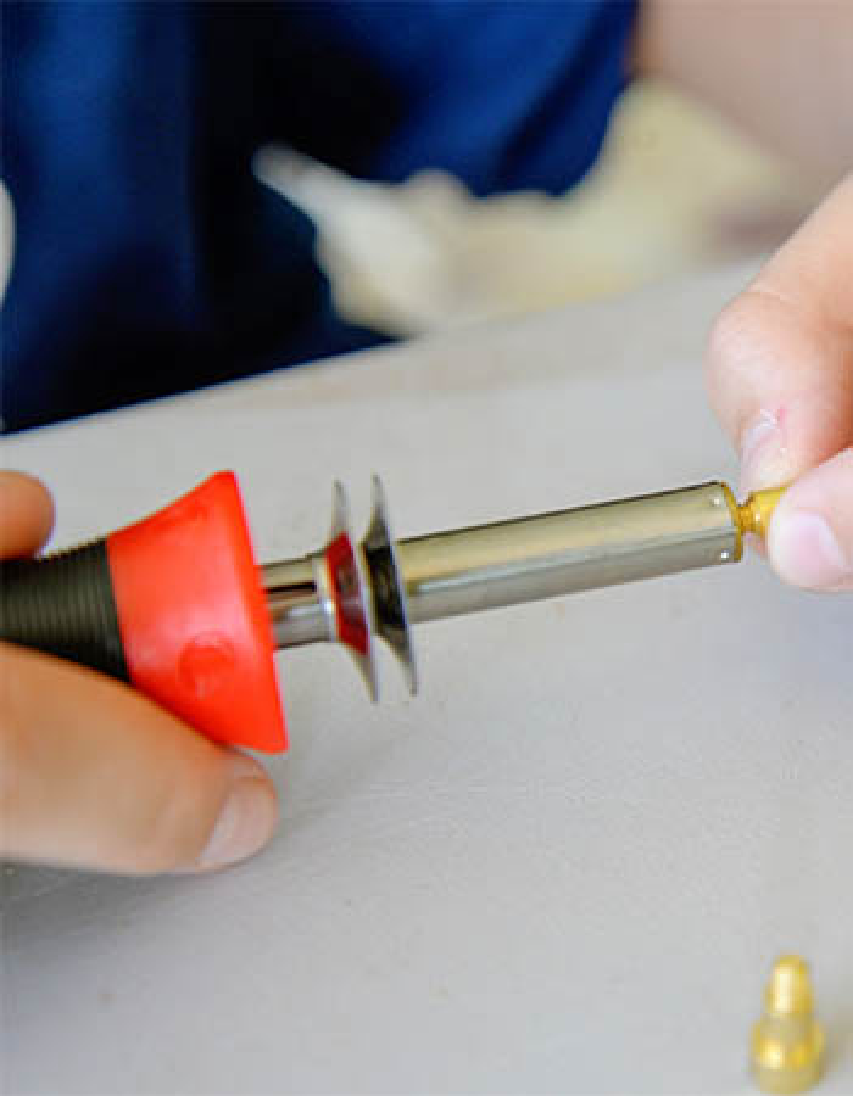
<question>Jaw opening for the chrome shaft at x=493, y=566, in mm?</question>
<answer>13</answer>
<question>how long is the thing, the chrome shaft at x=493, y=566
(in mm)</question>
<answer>78</answer>
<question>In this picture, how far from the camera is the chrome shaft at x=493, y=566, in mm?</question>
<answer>342</answer>
